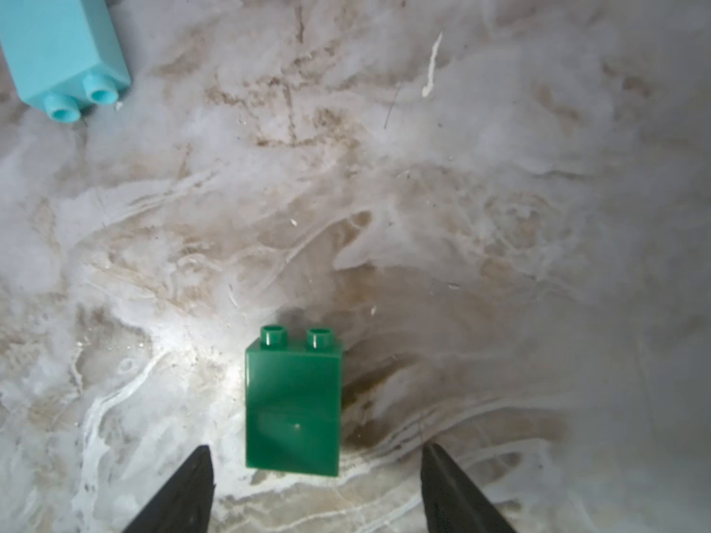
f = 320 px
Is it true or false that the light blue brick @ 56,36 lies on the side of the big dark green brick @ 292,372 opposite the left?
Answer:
false
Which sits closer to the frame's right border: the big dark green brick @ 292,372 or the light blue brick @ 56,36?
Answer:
the big dark green brick
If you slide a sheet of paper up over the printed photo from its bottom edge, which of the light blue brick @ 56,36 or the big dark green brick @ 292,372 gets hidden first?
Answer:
the big dark green brick
